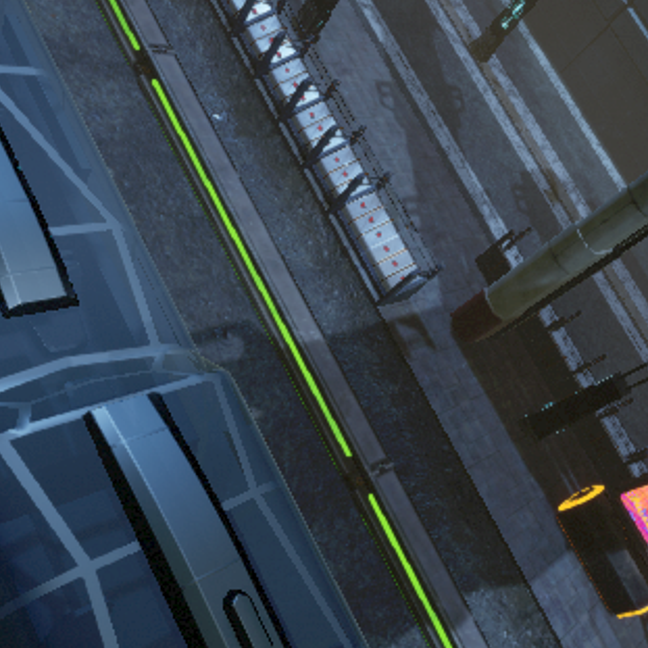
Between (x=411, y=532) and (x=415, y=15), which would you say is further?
(x=415, y=15)

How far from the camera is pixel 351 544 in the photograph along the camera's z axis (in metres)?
12.2

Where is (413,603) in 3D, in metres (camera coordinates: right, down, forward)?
(1.71, 5.31, 12.02)

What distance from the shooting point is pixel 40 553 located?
18.1 ft

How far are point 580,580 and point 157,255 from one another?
10.9 m

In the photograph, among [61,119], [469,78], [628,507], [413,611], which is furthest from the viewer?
[469,78]

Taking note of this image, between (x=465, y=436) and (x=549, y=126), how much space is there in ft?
45.3

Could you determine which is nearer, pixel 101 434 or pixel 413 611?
pixel 101 434

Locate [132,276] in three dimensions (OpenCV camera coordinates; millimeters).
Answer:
(-1713, -392, 6151)

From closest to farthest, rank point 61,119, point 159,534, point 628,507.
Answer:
point 159,534 < point 61,119 < point 628,507

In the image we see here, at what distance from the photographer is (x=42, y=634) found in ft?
17.1

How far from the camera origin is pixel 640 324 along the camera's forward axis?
1999 centimetres

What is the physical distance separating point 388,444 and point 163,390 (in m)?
9.15

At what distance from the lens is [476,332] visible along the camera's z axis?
14.7 m

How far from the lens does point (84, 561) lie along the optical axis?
414cm

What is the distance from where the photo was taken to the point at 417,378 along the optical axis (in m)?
13.8

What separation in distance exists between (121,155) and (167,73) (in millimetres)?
2161

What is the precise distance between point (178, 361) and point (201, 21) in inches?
339

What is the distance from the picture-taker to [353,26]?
63.1ft

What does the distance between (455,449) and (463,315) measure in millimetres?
3094

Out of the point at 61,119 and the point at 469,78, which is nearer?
the point at 61,119

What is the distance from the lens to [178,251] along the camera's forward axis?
13565 millimetres

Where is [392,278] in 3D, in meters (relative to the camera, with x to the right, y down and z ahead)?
(1.48, -0.89, 14.27)
